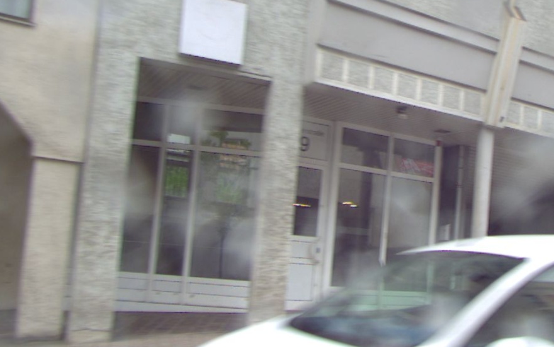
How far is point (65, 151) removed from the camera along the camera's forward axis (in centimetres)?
827

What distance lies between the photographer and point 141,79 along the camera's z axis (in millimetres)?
9870

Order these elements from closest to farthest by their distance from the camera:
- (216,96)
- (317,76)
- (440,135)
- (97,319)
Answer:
(97,319)
(317,76)
(216,96)
(440,135)

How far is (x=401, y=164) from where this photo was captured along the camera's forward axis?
13504 mm

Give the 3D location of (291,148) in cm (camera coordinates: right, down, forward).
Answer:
(23, -33, 873)

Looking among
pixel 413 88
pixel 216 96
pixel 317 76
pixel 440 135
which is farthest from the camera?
pixel 440 135

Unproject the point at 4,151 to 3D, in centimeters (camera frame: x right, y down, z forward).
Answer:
(-426, -31, 1084)

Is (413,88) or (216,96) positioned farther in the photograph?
(216,96)

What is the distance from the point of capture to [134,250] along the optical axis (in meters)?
16.2

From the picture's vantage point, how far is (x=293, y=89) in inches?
348

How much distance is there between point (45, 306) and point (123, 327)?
1.09 metres

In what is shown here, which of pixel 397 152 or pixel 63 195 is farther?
pixel 397 152

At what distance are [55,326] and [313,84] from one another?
4472 millimetres

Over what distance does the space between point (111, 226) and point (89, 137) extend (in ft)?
3.56

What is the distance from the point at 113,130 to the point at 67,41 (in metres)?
1.19

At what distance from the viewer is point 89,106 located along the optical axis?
8.20 metres

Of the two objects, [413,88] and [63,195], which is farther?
[413,88]

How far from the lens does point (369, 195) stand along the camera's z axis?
578 inches

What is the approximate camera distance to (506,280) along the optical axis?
411 cm

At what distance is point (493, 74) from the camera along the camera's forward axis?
9.54 meters

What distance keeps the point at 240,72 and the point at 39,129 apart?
254cm

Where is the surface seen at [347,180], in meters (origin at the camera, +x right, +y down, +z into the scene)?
(1.84, 0.16, 15.85)

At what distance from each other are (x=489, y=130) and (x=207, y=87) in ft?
15.6
